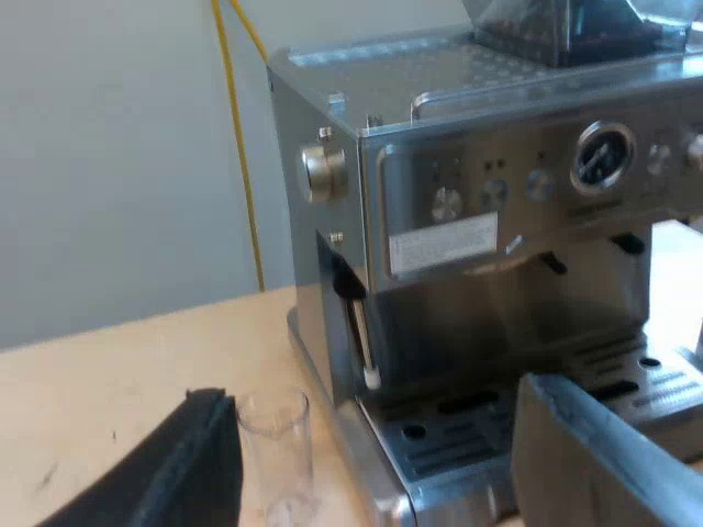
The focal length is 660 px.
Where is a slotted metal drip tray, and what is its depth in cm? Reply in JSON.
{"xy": [435, 433], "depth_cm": 52.3}
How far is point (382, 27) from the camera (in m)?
1.06
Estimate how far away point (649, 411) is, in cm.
53.0
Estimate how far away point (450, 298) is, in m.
0.55
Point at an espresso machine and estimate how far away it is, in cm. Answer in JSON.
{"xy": [484, 169], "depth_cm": 37.7}
